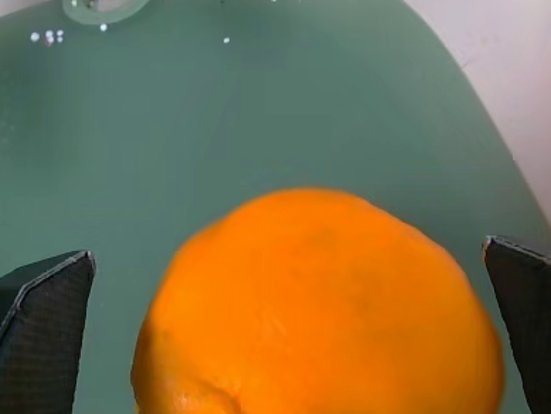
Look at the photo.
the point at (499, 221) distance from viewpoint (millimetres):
163
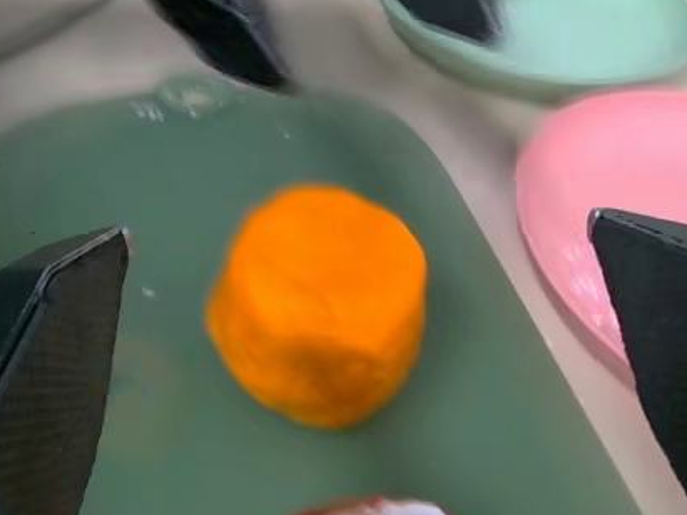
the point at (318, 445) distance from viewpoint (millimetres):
216
